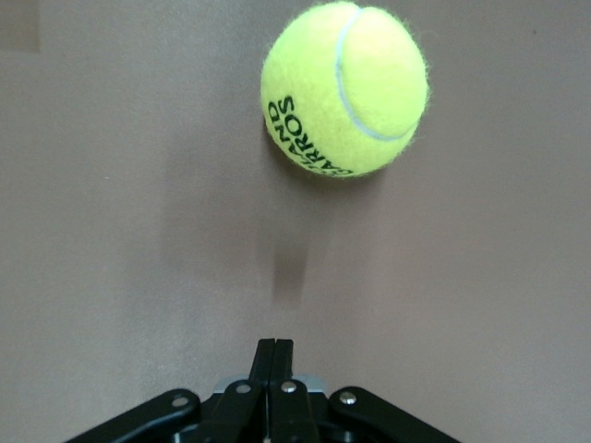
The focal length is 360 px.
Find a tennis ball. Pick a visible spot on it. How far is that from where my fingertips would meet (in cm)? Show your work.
Where the fingertips would meet: pixel (275, 360), depth ≈ 16.4 cm
Tennis ball: pixel (345, 89), depth ≈ 12.2 cm
Ahead = object depth - fingertip depth = 12.2 - 16.4 = -4.2 cm
Right of the fingertips ≈ 2.7 cm
Down from the fingertips ≈ -10.9 cm
Straight-line distance = √(ahead² + right² + down²) = √((-4.2)² + 2.7² + (-10.9)²) = 12.0 cm
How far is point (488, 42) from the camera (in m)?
0.19
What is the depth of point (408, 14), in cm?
18.3
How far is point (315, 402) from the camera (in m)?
0.12
